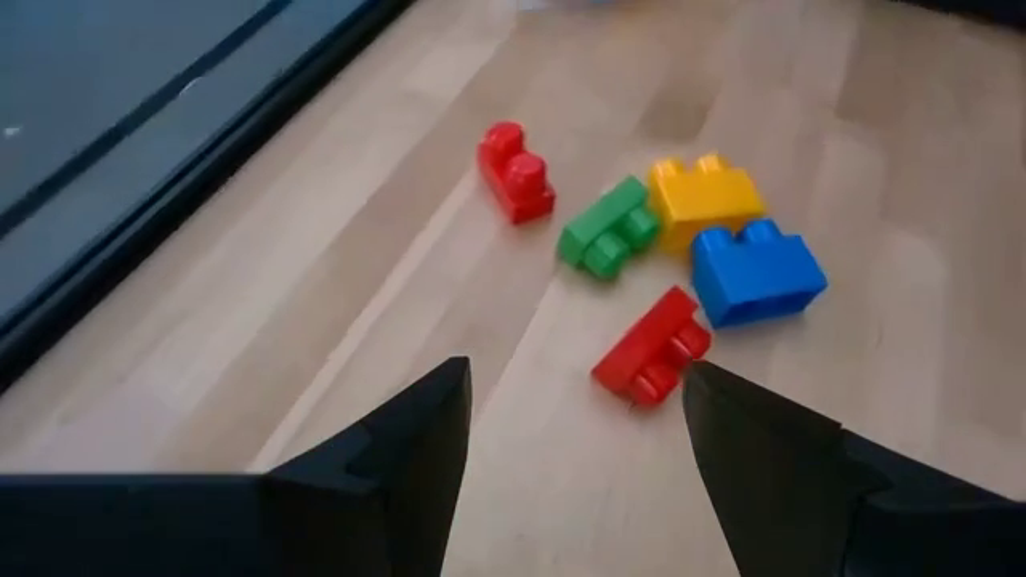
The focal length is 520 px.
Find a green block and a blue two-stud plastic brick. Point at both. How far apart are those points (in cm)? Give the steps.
Green block: at (614, 229), depth ≈ 32.6 cm
Blue two-stud plastic brick: at (760, 279), depth ≈ 30.2 cm
Gap in the image plane ≈ 8.7 cm
Depth gap = 32.6 - 30.2 = 2.4 cm
Straight-line distance = √(gap in the image plane² + depth gap²) = √(8.7² + 2.4²) = 9.0 cm
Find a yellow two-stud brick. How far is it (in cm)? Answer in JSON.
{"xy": [702, 197], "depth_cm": 33.2}
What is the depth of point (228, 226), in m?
0.345
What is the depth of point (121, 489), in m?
0.035
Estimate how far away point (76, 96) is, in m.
1.581
